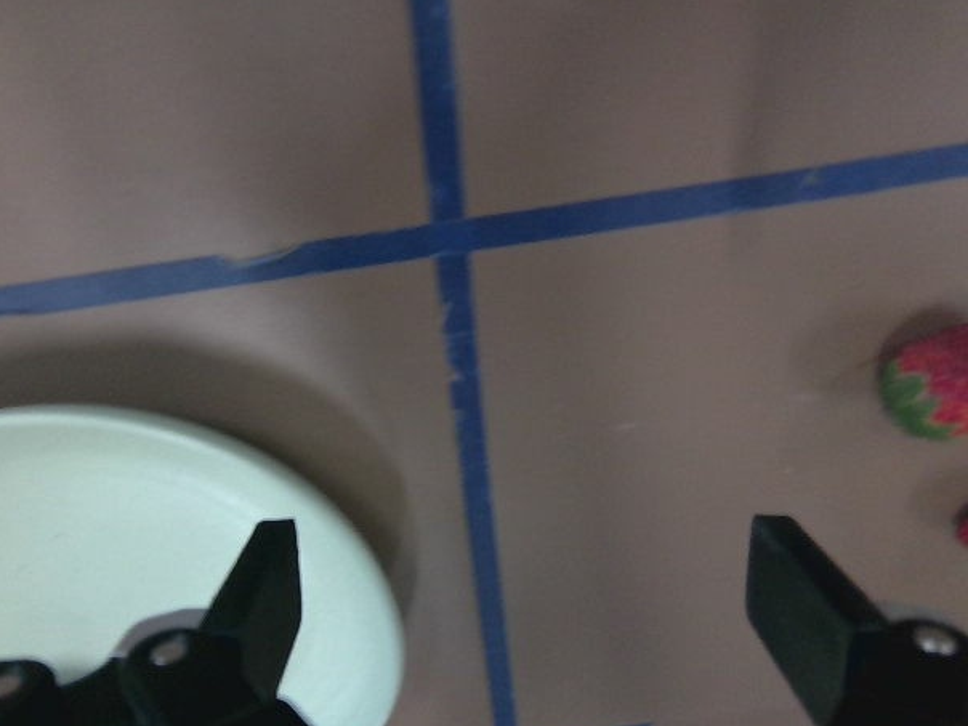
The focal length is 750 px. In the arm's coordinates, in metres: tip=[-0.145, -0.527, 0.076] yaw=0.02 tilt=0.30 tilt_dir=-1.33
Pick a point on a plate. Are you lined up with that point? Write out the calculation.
Plate: pixel (93, 520)
Where the gripper would land: (492, 361)
Offset right in the image ≈ -0.128 m
Offset up in the image ≈ -0.047 m
Image right, in the arm's axes = (cos(yaw), sin(yaw)) = (cos(0.02), sin(0.02)) = (1.000, 0.020)
Image up, in the arm's axes = (-sin(yaw), cos(yaw)) = (-0.020, 1.000)
Move = offset right · image right + offset up · image up = -0.128 · (1.000, 0.020) + (-0.047) · (-0.020, 1.000) = (-0.127, -0.050) m
Goal = tip + move = (-0.145, -0.527) + (-0.127, -0.050) = (-0.272, -0.577) m
Distance to move = √((-0.127)² + (-0.050)²) = 0.136 m
Lined up (within 0.02 m)? 0.136 ≥ 0.02, so no
